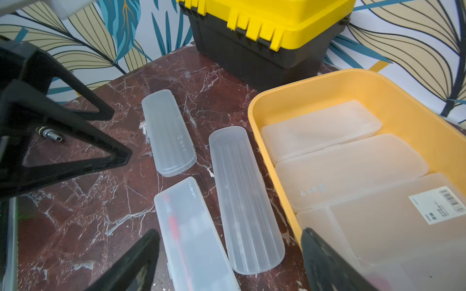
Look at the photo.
how far forward must the claw go to be level with the yellow tray located at (408, 120)
A. 94 mm
B. 181 mm
Answer:
B
How much should the hand move in the plane normal to the approach direction to point right at the yellow tray located at (408, 120)?
A. left 277 mm / up 4 mm
B. right 277 mm / up 4 mm
Answer:
B
